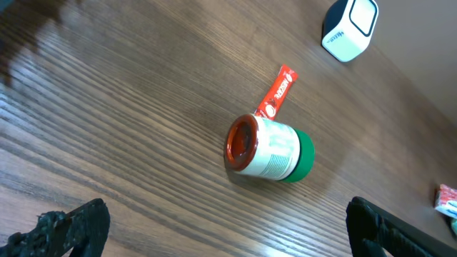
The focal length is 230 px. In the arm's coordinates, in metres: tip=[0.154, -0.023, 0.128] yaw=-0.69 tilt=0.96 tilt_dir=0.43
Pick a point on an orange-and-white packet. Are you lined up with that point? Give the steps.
Orange-and-white packet: pixel (267, 110)
Going straight down, the gripper lands at: (144, 214)
Gap right in the picture ≈ 0.145 m
Gap up in the picture ≈ 0.140 m
Picture right, in the arm's axes = (cos(yaw), sin(yaw)) = (cos(-0.69), sin(-0.69)) = (0.771, -0.637)
Picture up, in the arm's axes = (-sin(yaw), cos(yaw)) = (0.637, 0.771)
Move = gap right × picture right + gap up × picture up = 0.145 × (0.771, -0.637) + 0.140 × (0.637, 0.771) = (0.201, 0.016) m
Target = tip + move = (0.154, -0.023) + (0.201, 0.016) = (0.355, -0.007) m
Distance to move = √(0.201² + 0.016²) = 0.202 m
Lined up (within 0.02 m)? 0.202 ≥ 0.02, so no
